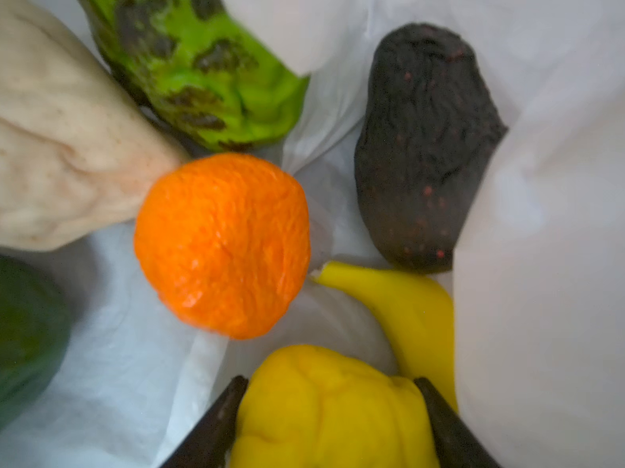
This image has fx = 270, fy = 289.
Input: Tell me which of the black fruit and the banana sits nearer to the lens.
Output: The black fruit is the nearer one.
Input: Can you estimate how wide the black fruit actually is?
Output: About 4.2 cm, judging by the image.
Input: What's the distance from my viewpoint to the yellow lemon?
Output: 6.8 cm, roughly.
